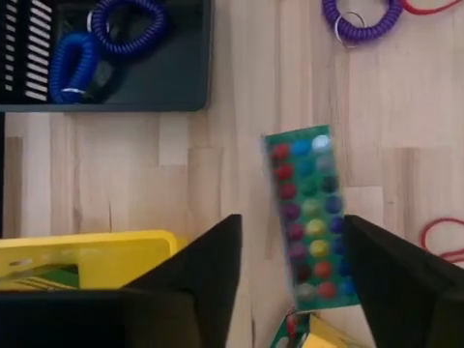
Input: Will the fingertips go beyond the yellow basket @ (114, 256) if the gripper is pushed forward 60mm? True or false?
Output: False
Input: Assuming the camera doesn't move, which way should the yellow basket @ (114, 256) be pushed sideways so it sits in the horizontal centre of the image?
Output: Right
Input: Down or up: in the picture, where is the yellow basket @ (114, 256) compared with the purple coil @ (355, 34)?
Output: Down
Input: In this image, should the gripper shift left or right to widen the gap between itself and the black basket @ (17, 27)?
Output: Right
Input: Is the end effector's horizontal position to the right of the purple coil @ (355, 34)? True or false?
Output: False
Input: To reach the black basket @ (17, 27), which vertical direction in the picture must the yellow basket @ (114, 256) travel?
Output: Up
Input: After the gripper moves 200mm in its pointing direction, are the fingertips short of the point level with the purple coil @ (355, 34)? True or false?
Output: False
